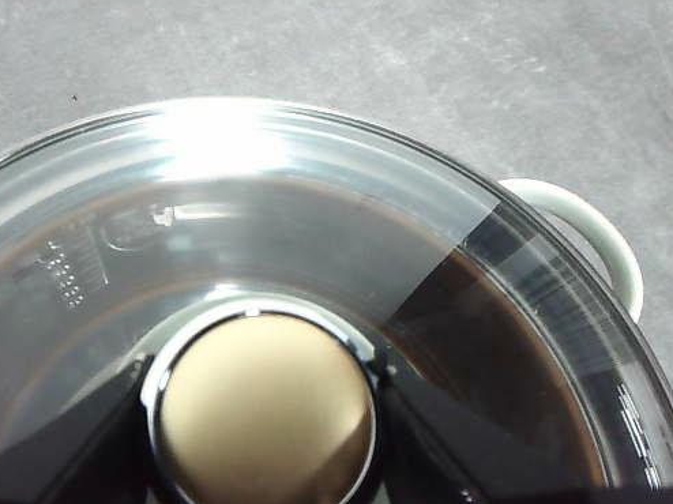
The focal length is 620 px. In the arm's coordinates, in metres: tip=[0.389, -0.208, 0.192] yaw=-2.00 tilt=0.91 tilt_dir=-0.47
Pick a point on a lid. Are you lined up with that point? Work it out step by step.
Lid: pixel (21, 289)
Where the gripper would land if it went straight down: (262, 373)
Error right in the image ≈ -0.067 m
Error up in the image ≈ 0.036 m
Image right, in the arm's axes = (cos(yaw), sin(yaw)) = (cos(-2.00), sin(-2.00)) = (-0.416, -0.909)
Image up, in the arm's axes = (-sin(yaw), cos(yaw)) = (0.909, -0.416)
Move = error right × image right + error up × image up = -0.067 × (-0.416, -0.909) + 0.036 × (0.909, -0.416) = (0.061, 0.046) m
Goal = tip + move = (0.389, -0.208) + (0.061, 0.046) = (0.450, -0.162) m
Length of the move = √(0.061² + 0.046²) = 0.076 m
Lined up (within 0.02 m)? 0.076 ≥ 0.02, so no
